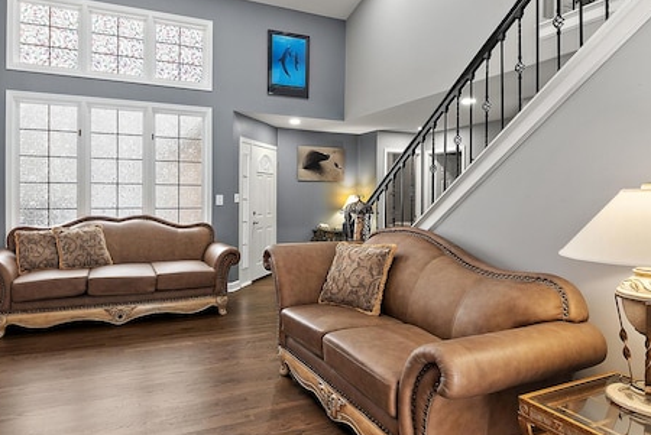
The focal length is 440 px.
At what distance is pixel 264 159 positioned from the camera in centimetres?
636

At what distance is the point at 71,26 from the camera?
462cm

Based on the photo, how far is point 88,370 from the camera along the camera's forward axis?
9.77ft

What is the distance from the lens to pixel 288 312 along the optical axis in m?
2.84

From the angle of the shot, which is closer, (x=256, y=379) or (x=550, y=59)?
(x=256, y=379)

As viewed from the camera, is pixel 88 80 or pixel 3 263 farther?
pixel 88 80

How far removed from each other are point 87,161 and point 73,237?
102 centimetres

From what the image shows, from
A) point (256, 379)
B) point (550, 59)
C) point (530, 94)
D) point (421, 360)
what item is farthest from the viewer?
point (530, 94)

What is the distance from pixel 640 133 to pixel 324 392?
190 centimetres

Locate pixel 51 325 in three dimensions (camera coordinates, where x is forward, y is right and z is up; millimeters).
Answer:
(3834, -2517, -992)

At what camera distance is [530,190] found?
2.41 meters

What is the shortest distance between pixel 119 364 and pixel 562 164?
10.2ft

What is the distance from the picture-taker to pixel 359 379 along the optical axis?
204 centimetres

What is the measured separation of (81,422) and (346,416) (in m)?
1.42

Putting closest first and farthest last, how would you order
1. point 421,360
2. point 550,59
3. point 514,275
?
point 421,360, point 514,275, point 550,59

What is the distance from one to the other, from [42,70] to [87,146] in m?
0.92

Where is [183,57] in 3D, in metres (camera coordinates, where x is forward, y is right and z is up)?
(5.17, -1.76, 1.97)

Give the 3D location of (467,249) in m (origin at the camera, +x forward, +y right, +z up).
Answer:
(2.83, 0.88, -0.20)

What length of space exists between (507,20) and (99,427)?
3207mm

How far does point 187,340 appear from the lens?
12.1 feet

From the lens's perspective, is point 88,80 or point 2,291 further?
point 88,80

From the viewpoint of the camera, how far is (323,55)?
6.08 meters

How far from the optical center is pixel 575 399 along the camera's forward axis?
5.43 feet
